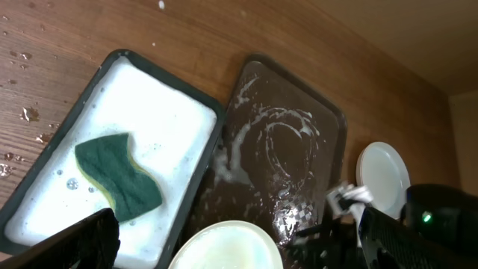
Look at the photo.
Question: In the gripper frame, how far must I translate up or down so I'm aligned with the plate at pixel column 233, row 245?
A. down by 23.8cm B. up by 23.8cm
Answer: A.

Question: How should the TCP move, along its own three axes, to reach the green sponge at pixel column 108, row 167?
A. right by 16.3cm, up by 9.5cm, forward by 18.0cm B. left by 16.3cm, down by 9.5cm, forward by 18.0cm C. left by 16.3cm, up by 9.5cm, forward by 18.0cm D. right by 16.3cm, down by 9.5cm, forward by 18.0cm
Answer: B.

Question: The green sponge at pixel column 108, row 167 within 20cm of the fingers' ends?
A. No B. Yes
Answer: A.

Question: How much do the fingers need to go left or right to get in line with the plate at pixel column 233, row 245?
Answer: left by 1.0cm

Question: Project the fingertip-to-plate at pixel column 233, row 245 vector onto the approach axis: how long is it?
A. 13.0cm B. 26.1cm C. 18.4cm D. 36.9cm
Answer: C.

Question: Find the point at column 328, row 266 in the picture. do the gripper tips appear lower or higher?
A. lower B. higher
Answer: B.

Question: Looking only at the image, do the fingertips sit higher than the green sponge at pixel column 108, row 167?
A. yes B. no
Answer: B.

